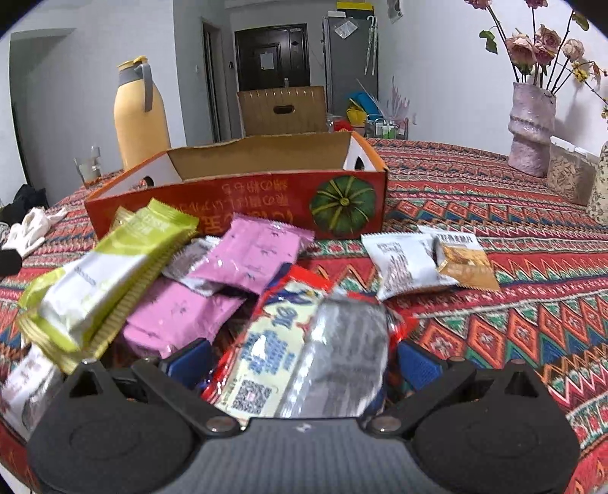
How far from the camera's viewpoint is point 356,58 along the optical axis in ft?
7.538

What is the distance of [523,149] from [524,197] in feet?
0.872

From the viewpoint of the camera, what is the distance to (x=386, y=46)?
6.245ft

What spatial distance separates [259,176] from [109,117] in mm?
3275

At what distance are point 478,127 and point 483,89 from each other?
0.575 ft

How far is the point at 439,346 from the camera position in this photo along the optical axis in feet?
0.521

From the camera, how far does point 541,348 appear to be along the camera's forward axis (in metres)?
0.143

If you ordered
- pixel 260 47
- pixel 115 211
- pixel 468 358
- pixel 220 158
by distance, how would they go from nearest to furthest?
1. pixel 468 358
2. pixel 115 211
3. pixel 220 158
4. pixel 260 47

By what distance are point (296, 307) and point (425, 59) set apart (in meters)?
1.882

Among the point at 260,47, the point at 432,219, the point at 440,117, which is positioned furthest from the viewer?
the point at 260,47

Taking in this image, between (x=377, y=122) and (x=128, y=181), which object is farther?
(x=377, y=122)

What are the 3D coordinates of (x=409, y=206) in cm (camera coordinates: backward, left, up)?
(-32.9, -13.0, 8.5)

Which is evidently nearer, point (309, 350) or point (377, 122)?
point (309, 350)

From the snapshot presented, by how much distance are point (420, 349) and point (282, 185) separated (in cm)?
17.6

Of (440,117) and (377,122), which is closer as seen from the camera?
(440,117)

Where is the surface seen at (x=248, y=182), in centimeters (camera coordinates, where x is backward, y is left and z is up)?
(-23.0, 4.8, 7.9)

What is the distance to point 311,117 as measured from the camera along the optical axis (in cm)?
112.0

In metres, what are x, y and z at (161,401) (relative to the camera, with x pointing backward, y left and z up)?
(-0.064, 0.039, -0.034)

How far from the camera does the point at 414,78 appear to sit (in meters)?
1.488

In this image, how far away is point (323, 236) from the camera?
26.4 cm

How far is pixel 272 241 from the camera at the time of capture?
227 mm

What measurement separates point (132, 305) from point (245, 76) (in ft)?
16.409

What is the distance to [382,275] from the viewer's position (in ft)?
0.663
